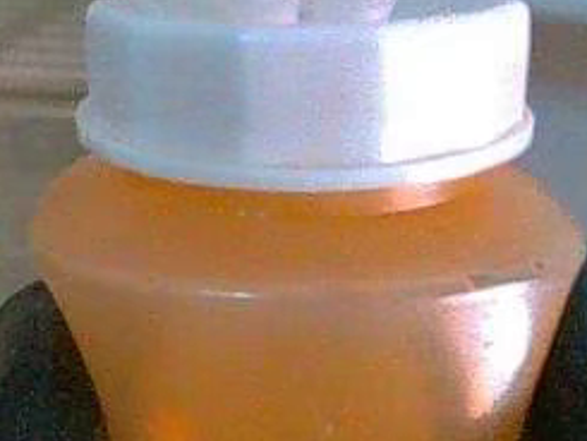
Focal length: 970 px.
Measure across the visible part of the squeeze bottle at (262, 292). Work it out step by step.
Real size ≈ 3.7 cm
Edges: (53, 292), (566, 292)
Size in the image = 566 − 53 = 513 px
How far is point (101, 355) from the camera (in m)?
0.07
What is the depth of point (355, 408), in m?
0.07
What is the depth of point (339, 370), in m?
0.06
